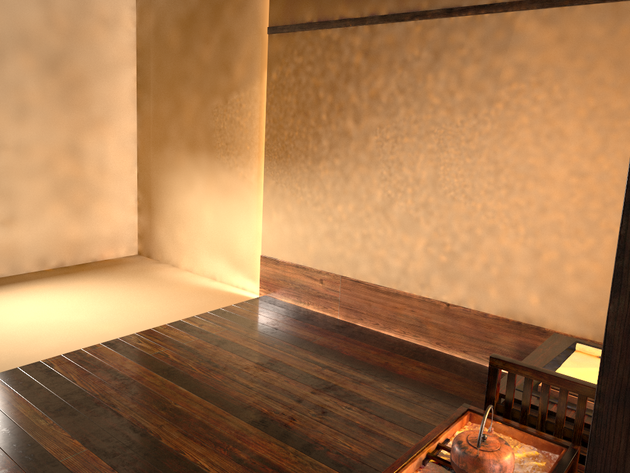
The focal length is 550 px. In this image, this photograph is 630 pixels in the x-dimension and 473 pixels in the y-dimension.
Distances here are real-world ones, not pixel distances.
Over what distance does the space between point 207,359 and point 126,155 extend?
2832 mm

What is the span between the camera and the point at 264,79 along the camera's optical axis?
13.9 feet

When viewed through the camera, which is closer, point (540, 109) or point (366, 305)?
point (540, 109)

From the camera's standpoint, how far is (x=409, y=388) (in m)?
2.89

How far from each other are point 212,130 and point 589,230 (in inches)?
120

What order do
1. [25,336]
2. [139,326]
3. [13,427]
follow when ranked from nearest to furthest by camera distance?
[13,427] < [25,336] < [139,326]

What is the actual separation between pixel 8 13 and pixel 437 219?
367 cm

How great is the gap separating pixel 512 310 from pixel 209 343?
71.1 inches

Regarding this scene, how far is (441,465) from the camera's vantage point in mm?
1802

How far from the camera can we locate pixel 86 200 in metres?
5.01

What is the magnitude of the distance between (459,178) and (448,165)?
11 centimetres

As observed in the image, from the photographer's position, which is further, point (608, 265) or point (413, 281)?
point (413, 281)

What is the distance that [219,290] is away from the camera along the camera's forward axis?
456cm

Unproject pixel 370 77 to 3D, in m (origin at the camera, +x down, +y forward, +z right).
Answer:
(-0.93, 3.55, 0.36)

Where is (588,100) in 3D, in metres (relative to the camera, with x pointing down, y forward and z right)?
(-0.61, 2.74, 1.38)

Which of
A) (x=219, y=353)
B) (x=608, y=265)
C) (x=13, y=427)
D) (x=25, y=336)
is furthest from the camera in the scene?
(x=25, y=336)

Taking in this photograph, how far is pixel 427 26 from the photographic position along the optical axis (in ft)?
10.7

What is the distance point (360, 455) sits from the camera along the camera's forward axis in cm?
228

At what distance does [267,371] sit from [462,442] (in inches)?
58.4

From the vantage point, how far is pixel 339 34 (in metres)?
3.66

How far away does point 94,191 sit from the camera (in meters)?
5.06

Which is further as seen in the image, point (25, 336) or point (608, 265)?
point (25, 336)

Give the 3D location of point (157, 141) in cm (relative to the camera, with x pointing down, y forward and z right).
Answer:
(-74, 512, -148)
